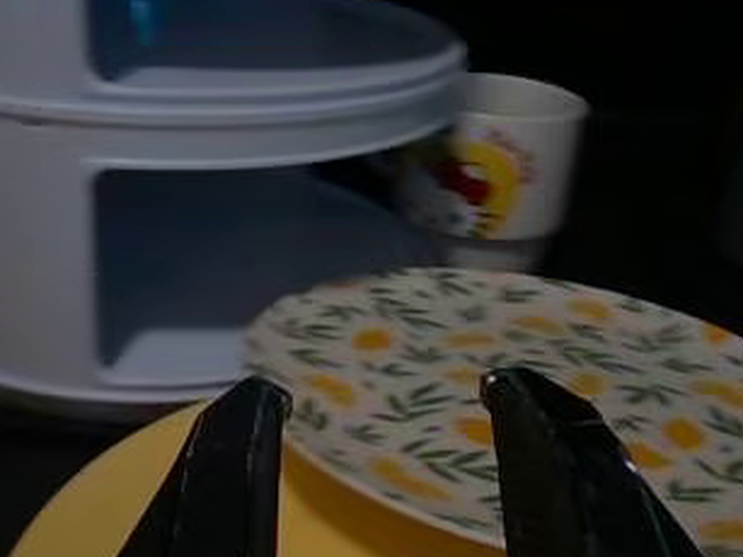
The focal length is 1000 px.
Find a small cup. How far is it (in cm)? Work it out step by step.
Position in the image: (487, 182)
Opposite edges: (405, 153), (566, 188)
Apparent span = √((566 − 405)² + (188 − 153)²) = 165 px
True span ≈ 7.5 cm
Distance = focal length × true span / apparent span = 1000 × 7.5 / 165 = 45.5 cm
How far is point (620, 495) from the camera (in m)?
0.085
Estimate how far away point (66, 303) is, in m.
0.314
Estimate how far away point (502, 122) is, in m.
0.427
